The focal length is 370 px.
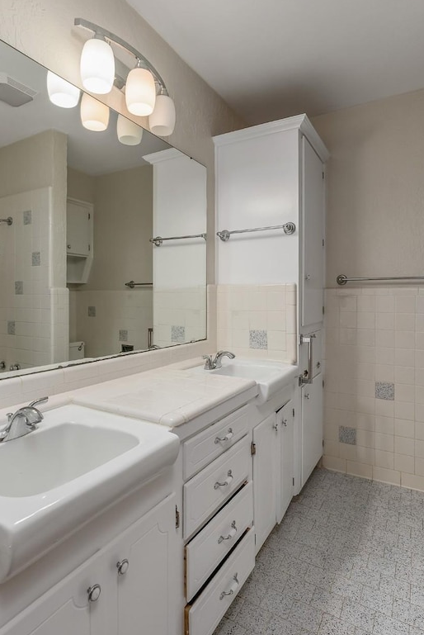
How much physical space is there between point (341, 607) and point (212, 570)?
62 cm

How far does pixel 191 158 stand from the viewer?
2113 mm

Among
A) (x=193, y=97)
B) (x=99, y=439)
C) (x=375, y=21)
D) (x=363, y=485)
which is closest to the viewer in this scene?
(x=99, y=439)

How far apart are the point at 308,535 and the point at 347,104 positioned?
106 inches

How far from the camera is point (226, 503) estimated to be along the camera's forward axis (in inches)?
55.4

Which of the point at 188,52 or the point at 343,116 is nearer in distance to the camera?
the point at 188,52

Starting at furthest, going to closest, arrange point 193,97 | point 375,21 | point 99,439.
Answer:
point 193,97 > point 375,21 > point 99,439

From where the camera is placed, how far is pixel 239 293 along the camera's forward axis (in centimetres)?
232

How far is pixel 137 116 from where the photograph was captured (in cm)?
168

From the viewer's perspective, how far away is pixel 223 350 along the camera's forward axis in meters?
2.40

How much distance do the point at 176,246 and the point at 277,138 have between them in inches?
34.4

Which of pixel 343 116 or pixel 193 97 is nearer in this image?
pixel 193 97

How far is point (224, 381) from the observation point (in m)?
1.57

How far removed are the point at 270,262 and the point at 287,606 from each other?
1634 millimetres

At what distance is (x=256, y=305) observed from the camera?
7.43 feet

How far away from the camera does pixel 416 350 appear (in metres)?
2.45

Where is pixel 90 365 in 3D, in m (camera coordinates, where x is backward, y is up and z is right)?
(-1.47, -0.19, -0.49)

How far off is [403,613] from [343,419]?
1269 mm

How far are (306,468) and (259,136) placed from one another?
2.04m

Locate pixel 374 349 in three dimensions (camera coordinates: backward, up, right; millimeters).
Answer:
(-2576, -215, 1100)

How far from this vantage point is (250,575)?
5.51 feet

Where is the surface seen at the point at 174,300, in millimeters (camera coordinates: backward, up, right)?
(-2014, 97, -208)

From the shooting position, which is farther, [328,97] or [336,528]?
[328,97]
